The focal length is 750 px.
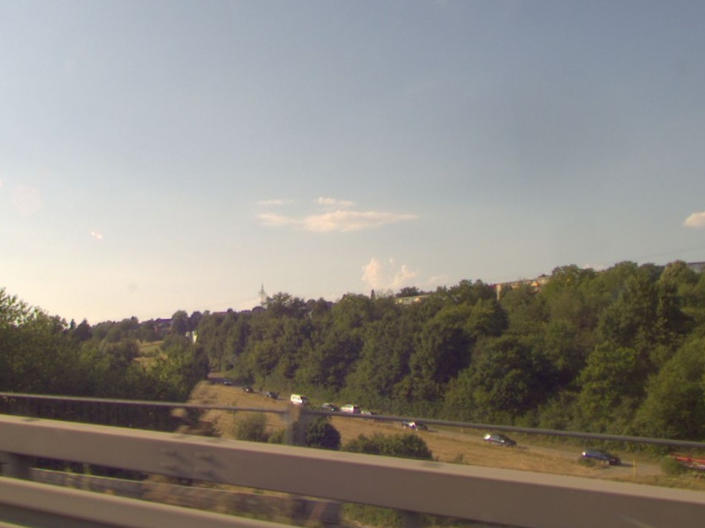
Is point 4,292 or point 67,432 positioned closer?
point 67,432

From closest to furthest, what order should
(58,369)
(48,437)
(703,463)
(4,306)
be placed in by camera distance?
(48,437) < (58,369) < (4,306) < (703,463)

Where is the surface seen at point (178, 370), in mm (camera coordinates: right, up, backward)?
(-10573, -6237, -44119)

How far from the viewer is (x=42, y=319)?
45.8 metres

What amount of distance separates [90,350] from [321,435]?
119ft

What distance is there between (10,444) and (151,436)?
7.82 m

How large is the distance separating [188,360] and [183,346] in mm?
1640

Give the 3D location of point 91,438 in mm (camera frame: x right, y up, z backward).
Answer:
(-14339, -9237, -38942)

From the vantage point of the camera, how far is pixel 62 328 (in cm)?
4581

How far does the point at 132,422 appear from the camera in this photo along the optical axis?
41.0m

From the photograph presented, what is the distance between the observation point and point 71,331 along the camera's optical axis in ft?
150

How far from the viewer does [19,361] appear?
141 ft

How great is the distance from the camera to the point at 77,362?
146ft

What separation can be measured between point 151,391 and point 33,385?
289 inches

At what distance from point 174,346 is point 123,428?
290 inches

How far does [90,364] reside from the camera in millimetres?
42657

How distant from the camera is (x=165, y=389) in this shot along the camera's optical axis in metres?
43.7

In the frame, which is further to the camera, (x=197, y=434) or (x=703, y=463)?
(x=703, y=463)

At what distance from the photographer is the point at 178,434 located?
41.1m

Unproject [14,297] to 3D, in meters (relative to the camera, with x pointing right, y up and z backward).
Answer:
(-21.28, -1.99, -44.03)

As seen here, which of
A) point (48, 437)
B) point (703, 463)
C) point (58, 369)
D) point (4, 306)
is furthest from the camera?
point (703, 463)

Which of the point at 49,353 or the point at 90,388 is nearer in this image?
the point at 90,388

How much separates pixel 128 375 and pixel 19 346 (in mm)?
6690
